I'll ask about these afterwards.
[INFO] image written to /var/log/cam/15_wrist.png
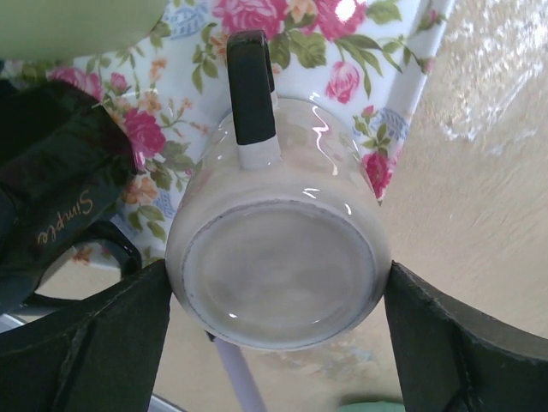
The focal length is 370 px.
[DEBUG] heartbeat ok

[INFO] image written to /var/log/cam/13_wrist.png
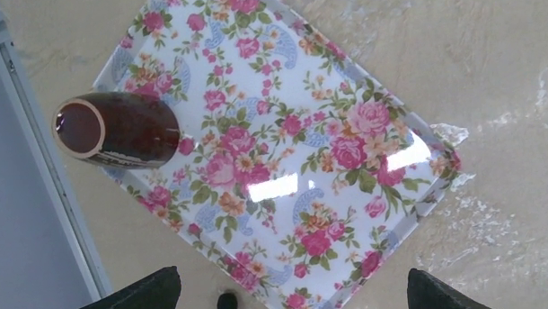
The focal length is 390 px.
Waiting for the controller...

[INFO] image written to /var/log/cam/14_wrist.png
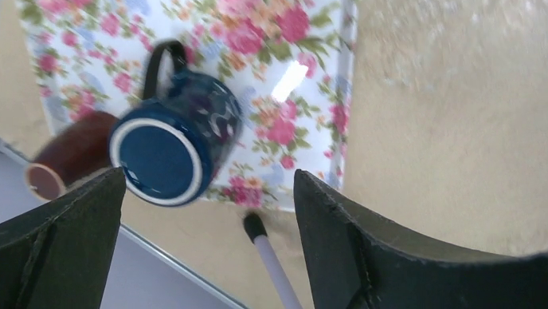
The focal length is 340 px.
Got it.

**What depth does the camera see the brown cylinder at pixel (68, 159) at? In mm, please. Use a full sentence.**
The distance between the lens and the brown cylinder at pixel (68, 159) is 290 mm.

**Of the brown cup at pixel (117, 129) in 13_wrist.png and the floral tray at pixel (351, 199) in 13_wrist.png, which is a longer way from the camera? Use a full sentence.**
Of the brown cup at pixel (117, 129) in 13_wrist.png and the floral tray at pixel (351, 199) in 13_wrist.png, the more remote from the camera is the floral tray.

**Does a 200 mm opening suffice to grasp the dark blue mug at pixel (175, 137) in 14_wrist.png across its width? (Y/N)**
Y

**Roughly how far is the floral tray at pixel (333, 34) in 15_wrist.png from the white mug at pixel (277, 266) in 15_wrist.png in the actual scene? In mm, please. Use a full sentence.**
Between the floral tray at pixel (333, 34) in 15_wrist.png and the white mug at pixel (277, 266) in 15_wrist.png, the distance is 116 mm.

